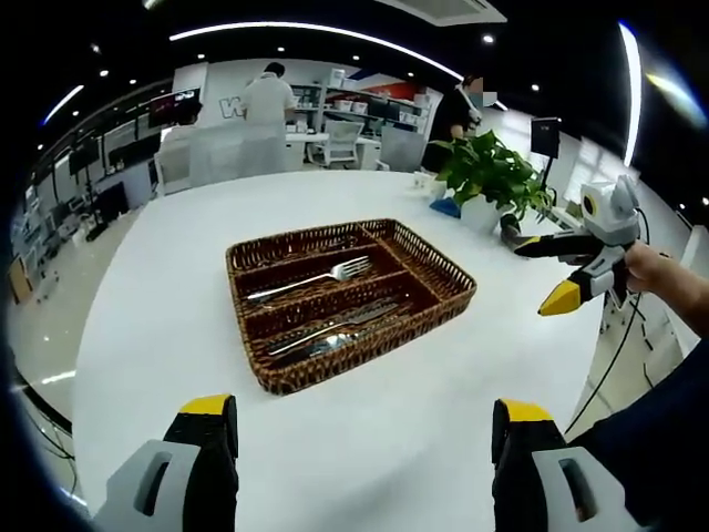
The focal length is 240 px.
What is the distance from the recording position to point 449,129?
3.579 feet

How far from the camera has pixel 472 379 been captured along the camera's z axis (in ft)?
0.907

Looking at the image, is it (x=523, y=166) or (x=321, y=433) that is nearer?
(x=321, y=433)

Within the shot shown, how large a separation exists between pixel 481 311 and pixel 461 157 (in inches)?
19.02

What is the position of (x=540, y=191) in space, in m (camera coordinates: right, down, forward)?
(0.538, -0.297, 0.538)

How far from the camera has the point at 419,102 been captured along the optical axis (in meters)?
3.786

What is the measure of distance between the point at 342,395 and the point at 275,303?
0.529 ft

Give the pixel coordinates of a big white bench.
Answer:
(166, 333)

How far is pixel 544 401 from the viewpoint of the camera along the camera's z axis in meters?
0.250

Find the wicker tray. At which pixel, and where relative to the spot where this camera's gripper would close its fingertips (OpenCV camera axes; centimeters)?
(434, 314), offset (9.3, -1.3, 18.0)

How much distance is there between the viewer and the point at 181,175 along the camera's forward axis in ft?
2.346

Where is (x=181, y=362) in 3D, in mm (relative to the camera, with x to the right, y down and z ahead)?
(-235, 96, 214)

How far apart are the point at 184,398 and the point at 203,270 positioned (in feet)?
0.802

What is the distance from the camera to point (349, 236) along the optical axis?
1.488ft

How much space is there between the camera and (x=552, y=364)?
1.013 ft

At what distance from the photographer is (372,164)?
2.605 meters

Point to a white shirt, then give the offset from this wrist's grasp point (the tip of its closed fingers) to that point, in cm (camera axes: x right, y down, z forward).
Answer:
(269, 98), offset (-86.4, -171.9, 130.8)

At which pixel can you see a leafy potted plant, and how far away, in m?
[487, 177], 0.534 m

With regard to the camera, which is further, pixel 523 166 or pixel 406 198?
pixel 406 198

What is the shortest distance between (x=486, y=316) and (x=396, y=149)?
79.03 inches

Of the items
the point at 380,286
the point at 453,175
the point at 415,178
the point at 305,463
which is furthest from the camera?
the point at 415,178

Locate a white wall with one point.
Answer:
(222, 82)

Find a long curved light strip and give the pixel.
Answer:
(320,28)
